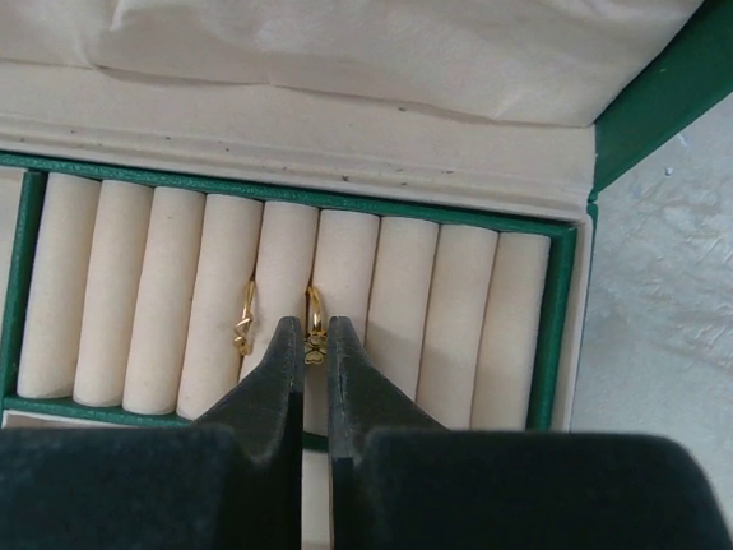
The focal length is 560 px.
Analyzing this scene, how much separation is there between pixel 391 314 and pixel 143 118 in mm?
85

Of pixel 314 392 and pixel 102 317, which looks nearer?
pixel 314 392

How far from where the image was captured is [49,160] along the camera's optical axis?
142 millimetres

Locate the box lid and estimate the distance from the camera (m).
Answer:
[282,19], 0.112 m

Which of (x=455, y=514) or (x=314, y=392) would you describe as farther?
(x=314, y=392)

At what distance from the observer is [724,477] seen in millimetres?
216

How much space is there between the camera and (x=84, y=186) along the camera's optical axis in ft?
0.479

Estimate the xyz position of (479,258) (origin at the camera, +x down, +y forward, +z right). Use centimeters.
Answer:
(-0.4, 15.3, 3.0)

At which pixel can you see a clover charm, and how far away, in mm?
(314,308), 148 mm

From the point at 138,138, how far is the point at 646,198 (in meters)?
0.178

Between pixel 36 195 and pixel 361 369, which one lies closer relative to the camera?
pixel 361 369

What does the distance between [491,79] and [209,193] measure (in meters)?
0.077

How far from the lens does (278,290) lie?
0.489 feet

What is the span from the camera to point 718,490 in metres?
0.216

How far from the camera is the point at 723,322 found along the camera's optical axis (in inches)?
8.45

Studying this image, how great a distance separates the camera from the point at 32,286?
144mm

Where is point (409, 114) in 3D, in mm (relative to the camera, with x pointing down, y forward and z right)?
(-42, 145, 11)

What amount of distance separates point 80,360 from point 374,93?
106 millimetres

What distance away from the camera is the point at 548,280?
154 mm
